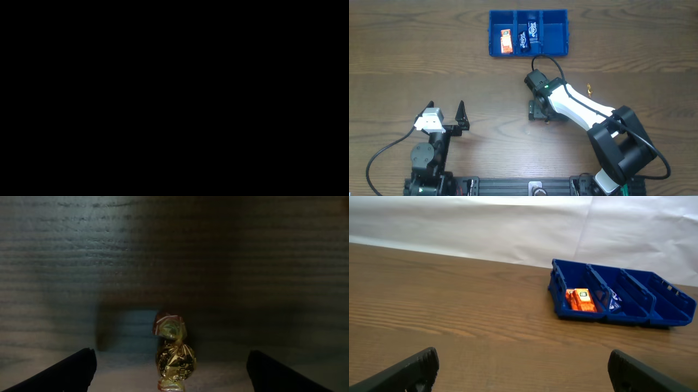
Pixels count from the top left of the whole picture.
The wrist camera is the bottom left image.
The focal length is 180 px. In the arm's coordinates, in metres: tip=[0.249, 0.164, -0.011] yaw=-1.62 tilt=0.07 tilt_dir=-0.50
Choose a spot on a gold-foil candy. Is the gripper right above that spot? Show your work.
Gold-foil candy: at (174, 360)
Where the gripper would land: (174, 350)
Offset right in the picture ~ 0.000 m
Offset up in the picture ~ 0.000 m
Picture right, in the arm's axes = (cos(yaw), sin(yaw)) = (cos(-1.62), sin(-1.62)) = (-0.049, -0.999)
Picture up, in the arm's axes = (-sin(yaw), cos(yaw)) = (0.999, -0.049)
Move = offset right * picture right + offset up * picture up = 0.000 * (-0.049, -0.999) + 0.000 * (0.999, -0.049) = (0.000, 0.000) m
New position = tip + move = (0.249, 0.164) + (0.000, 0.000) = (0.249, 0.164) m
Distance to move = sqrt(0.000**2 + 0.000**2) = 0.000 m
Lined up (within 0.02 m)? 0.000 < 0.02, so yes
